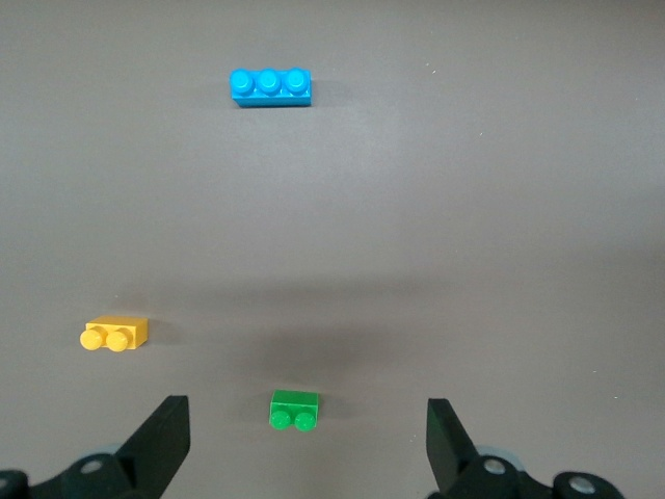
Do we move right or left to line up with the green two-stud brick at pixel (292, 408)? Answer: left
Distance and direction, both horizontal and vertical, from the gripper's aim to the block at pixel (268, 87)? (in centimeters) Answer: left 7 centimeters; up 23 centimeters
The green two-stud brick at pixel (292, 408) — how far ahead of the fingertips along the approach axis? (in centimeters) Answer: about 35 centimeters
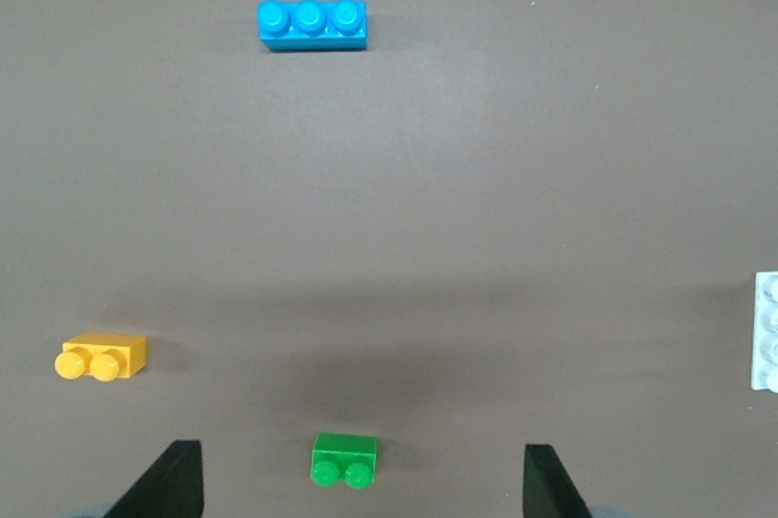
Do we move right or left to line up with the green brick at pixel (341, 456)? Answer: left
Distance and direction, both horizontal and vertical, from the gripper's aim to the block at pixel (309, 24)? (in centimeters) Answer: left 7 centimeters; up 23 centimeters
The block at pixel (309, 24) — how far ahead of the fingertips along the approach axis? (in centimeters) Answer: about 32 centimeters
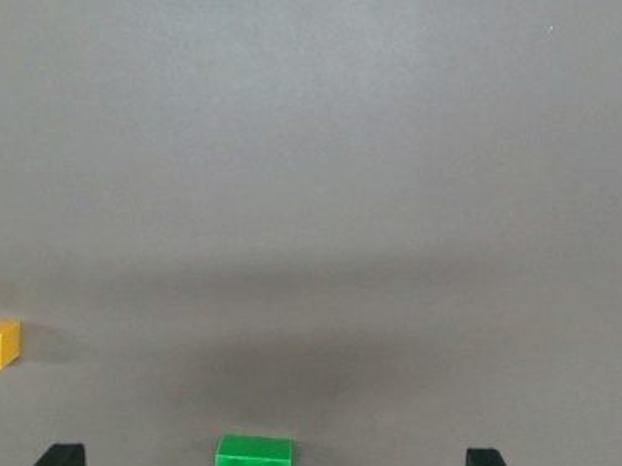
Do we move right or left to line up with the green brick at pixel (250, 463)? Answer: left
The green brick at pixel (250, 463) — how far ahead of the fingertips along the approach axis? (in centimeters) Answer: about 35 centimeters
